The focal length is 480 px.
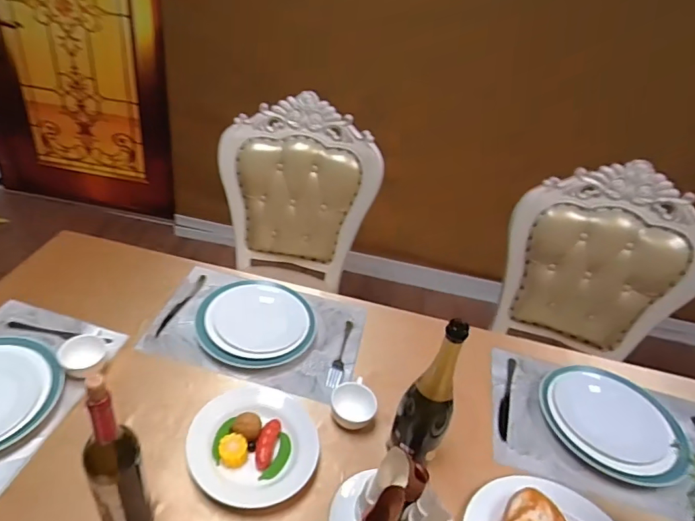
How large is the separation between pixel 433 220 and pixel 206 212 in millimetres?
1279

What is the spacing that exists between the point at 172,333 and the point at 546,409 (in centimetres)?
80.7

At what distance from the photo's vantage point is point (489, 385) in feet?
3.488

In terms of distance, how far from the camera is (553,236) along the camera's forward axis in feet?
5.058

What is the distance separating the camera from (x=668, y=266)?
156.7cm

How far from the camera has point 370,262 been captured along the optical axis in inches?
81.08

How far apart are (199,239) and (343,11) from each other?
1.448 m

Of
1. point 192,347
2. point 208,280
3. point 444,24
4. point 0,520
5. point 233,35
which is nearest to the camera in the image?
point 0,520

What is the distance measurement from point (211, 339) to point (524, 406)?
67.6 cm

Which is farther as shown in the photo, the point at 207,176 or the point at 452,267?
the point at 207,176

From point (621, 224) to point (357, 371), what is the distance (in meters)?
0.967

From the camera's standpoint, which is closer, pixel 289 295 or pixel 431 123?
pixel 289 295

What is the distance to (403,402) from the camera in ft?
2.760

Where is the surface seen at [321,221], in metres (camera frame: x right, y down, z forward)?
(-0.096, -0.136, 1.675)

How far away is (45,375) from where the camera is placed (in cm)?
84.5

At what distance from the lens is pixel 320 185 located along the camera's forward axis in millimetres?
1611

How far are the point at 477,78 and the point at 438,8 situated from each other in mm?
242

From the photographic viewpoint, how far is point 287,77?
2088mm

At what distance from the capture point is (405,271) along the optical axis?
202.3 centimetres

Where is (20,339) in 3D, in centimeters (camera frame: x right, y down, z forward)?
(-65.4, 15.9, 89.8)

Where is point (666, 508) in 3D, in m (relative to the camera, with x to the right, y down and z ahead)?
(0.581, 0.458, 0.952)

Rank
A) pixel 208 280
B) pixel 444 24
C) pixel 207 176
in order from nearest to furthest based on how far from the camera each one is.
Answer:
pixel 208 280 < pixel 444 24 < pixel 207 176
